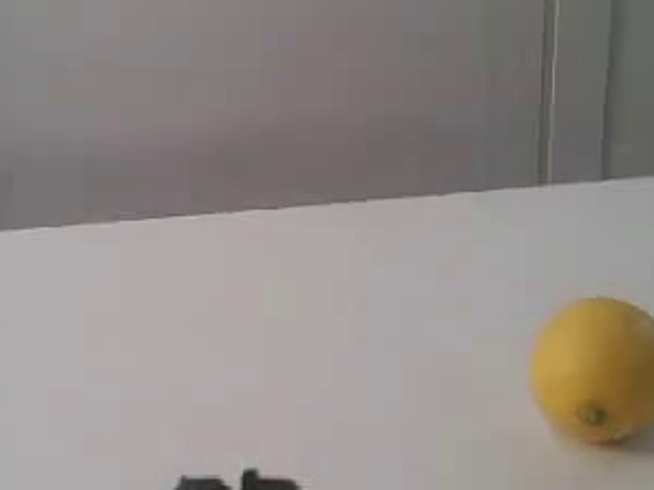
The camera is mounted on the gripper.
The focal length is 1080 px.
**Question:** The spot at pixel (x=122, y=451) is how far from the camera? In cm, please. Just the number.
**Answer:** 48.5

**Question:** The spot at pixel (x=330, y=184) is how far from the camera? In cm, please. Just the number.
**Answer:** 105.5

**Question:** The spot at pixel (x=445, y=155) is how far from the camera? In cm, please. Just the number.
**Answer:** 104.6

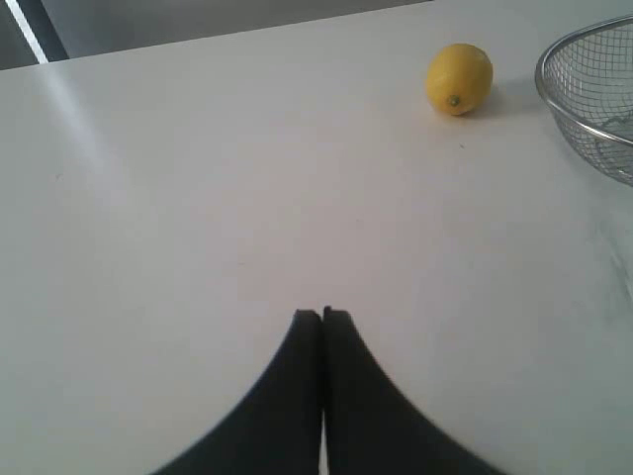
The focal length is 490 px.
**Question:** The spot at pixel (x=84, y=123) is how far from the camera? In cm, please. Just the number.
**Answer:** 52.7

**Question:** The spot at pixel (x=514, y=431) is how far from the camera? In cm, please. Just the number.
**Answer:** 22.5

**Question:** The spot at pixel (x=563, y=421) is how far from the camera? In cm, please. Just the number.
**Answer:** 22.6

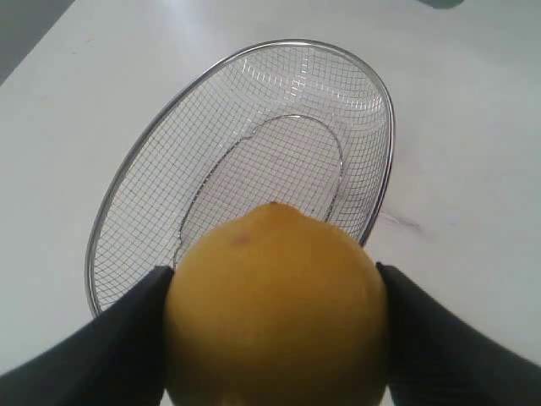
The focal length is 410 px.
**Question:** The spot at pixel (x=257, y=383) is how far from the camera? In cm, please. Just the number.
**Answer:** 7.9

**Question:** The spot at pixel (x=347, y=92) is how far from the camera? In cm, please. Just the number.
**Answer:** 38.3

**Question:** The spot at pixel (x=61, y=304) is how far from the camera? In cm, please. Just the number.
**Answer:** 38.8

